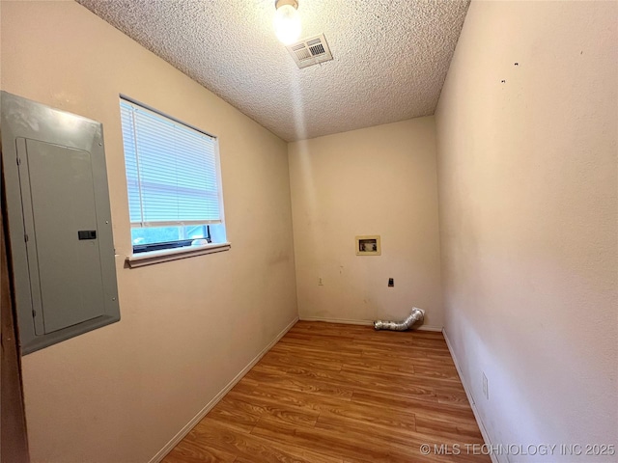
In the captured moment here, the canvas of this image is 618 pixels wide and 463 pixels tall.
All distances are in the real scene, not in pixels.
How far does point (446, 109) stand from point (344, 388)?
2533mm

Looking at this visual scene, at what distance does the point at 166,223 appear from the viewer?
5.15ft

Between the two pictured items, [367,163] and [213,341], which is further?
[367,163]

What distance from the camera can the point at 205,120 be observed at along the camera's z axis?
6.19 feet

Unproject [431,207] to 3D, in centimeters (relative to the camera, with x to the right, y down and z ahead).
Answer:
(148, -29, 278)

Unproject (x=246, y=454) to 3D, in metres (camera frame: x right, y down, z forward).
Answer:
(-0.37, 1.34, 1.38)

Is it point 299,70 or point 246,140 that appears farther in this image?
point 246,140

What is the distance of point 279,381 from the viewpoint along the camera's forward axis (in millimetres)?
2037

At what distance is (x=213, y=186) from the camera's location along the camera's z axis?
6.61ft

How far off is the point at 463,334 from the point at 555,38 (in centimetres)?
186

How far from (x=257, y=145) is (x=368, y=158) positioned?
1413 mm

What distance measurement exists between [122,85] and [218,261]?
1297 millimetres

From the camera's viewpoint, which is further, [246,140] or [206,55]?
[246,140]

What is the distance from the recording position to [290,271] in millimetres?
3234

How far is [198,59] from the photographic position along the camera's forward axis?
1573 mm

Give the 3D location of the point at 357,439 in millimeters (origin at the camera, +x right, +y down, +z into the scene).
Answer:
(305, 1301, 1438)

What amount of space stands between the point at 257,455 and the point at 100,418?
0.86m

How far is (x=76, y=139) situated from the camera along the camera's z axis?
108 centimetres

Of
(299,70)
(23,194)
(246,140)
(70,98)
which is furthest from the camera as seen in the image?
(246,140)

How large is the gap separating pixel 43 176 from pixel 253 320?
1.88m

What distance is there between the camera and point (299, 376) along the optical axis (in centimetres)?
208

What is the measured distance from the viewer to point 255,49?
4.97 ft

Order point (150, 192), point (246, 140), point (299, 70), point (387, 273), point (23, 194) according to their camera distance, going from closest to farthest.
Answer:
point (23, 194) → point (150, 192) → point (299, 70) → point (246, 140) → point (387, 273)
